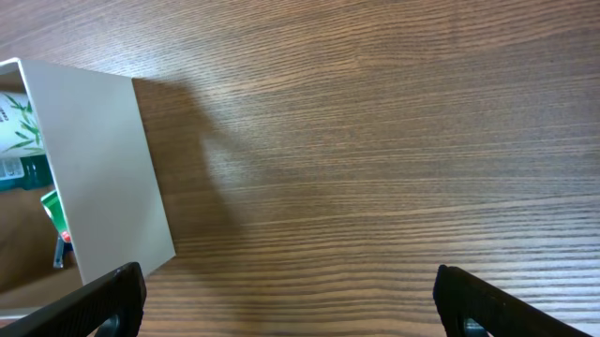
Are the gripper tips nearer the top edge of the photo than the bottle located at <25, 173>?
no
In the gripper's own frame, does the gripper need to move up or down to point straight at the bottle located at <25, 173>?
down
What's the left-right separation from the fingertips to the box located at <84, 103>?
left 17.0 cm
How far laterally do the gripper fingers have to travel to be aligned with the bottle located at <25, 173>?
left 26.3 cm
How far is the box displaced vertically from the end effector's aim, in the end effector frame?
up 1.8 cm
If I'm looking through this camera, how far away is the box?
23.9 cm
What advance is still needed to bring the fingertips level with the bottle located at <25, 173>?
18.8 cm
